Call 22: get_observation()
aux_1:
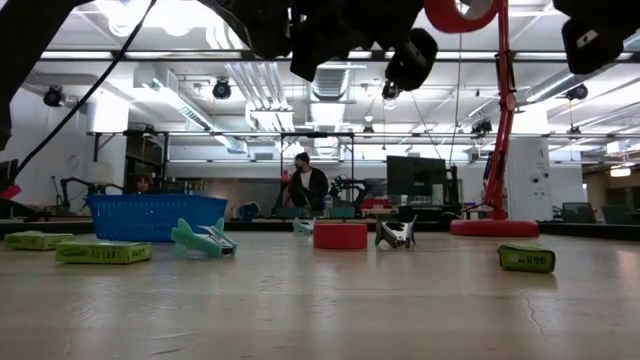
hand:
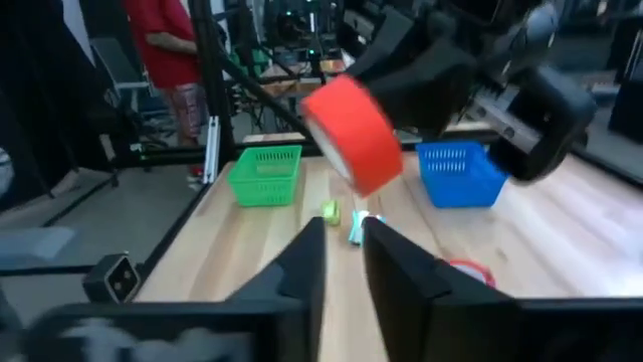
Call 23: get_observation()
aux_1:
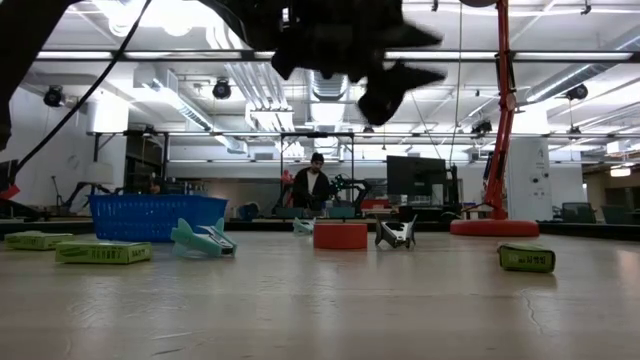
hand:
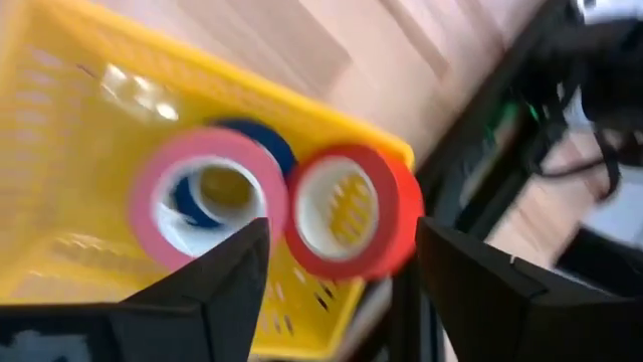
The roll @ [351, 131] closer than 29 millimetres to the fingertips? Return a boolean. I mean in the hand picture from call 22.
False
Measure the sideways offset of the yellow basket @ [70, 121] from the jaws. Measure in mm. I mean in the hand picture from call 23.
Left 126 millimetres.
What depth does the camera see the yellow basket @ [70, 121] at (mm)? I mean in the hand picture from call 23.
150 millimetres.
